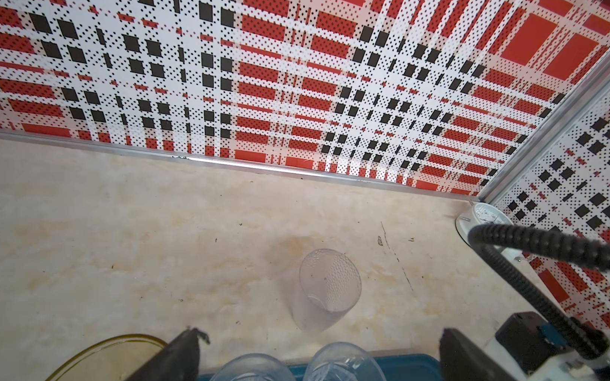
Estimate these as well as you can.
Q1. am i right that the spot at pixel x=476, y=72 is further from camera than the spot at pixel x=472, y=195
A1. no

Q2. am i right that the spot at pixel x=76, y=338 is further from camera than the spot at pixel x=489, y=73
A2. no

Q3. am i right that the spot at pixel x=177, y=308 is further from camera than the spot at pixel x=22, y=49
A3. no

Q4. i need the depth for the spot at pixel x=218, y=212
A4. 44.2 centimeters

Q5. I'm wondering how far the spot at pixel x=489, y=73 is from the spot at pixel x=22, y=49.
A5. 80.5 centimeters

Q6. Give the 3D distance separating the spot at pixel x=177, y=308 and the spot at pixel x=76, y=338.
A6. 9.7 centimeters

